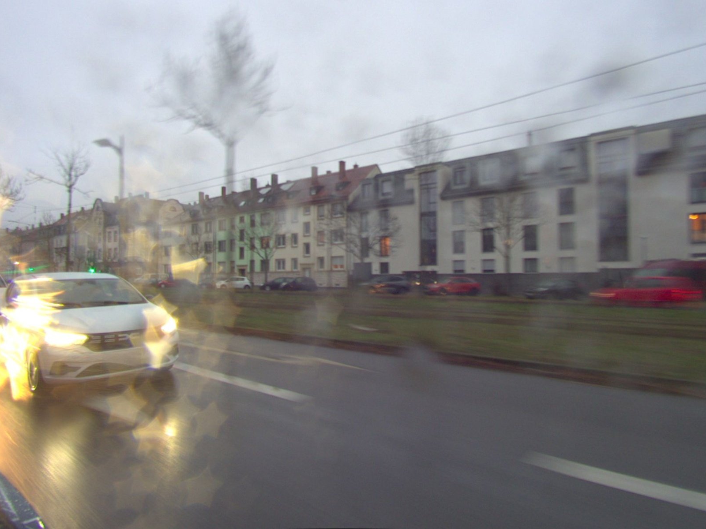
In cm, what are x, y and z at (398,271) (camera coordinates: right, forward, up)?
(484, 4663, -75)

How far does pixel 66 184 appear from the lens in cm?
2089

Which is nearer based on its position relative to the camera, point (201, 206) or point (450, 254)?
point (450, 254)

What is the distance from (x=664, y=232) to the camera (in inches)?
1285

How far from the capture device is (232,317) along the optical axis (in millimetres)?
12436

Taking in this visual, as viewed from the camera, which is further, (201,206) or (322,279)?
(201,206)

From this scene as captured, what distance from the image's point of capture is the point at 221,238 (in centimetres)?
6639

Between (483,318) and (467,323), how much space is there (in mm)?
2270

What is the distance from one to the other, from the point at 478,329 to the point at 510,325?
3.82ft

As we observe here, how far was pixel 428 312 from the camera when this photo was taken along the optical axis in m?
15.0

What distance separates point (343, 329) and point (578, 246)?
32.6 meters

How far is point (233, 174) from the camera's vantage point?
1283 cm

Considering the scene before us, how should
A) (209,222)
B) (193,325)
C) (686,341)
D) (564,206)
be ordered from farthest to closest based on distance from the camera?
(209,222)
(564,206)
(193,325)
(686,341)

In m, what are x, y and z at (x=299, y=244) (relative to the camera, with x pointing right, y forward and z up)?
(-6.87, 56.05, 2.54)

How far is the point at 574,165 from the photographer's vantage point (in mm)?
37032

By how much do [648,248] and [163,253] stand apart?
7048 cm

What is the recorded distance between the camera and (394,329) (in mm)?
9731

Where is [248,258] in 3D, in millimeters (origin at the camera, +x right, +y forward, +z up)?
(-14872, 62271, 892)

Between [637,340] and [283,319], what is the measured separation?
8146 millimetres

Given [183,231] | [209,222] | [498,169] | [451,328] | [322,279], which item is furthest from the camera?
[183,231]

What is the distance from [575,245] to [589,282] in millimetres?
3138

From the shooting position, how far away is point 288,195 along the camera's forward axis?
2315 inches
